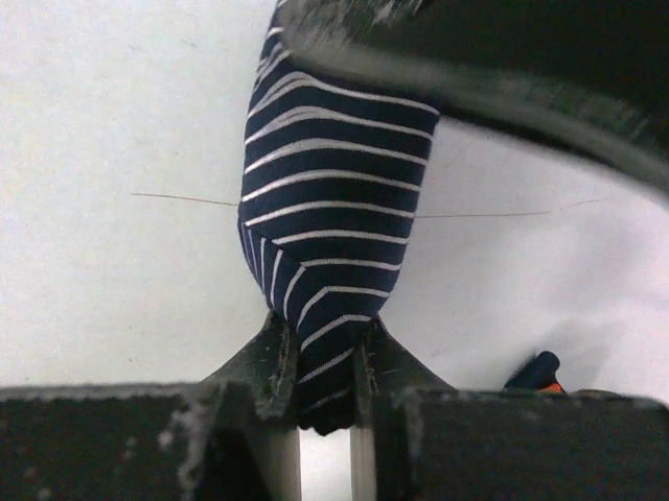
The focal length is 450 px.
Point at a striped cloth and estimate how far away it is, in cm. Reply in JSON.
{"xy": [340, 135], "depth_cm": 10.3}
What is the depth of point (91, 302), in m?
0.12
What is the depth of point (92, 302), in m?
0.12
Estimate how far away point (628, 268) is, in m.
0.29
